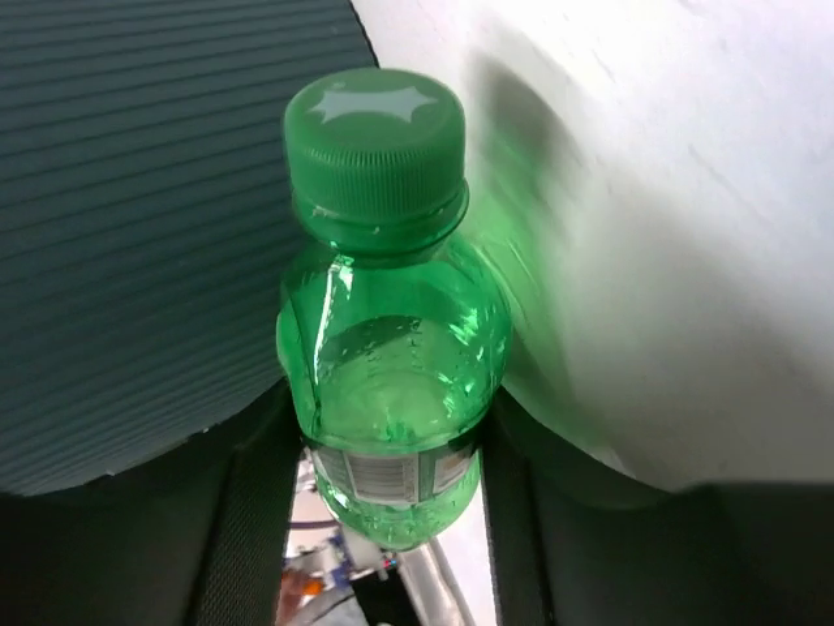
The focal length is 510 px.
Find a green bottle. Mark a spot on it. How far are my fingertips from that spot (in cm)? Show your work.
Where the fingertips would meet: pixel (395, 377), depth ~ 14.9 cm
Green bottle: pixel (392, 331), depth ~ 10.2 cm
Forward = object depth - fingertip depth = 10.2 - 14.9 = -4.7 cm
Right of the fingertips ~ 0.1 cm
Down from the fingertips ~ -1.4 cm
Distance = sqrt(forward**2 + right**2 + down**2) = sqrt((-4.7)**2 + 0.1**2 + (-1.4)**2) = 4.9 cm
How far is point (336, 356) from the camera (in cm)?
10.5
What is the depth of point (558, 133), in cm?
8.4
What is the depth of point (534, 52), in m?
0.082
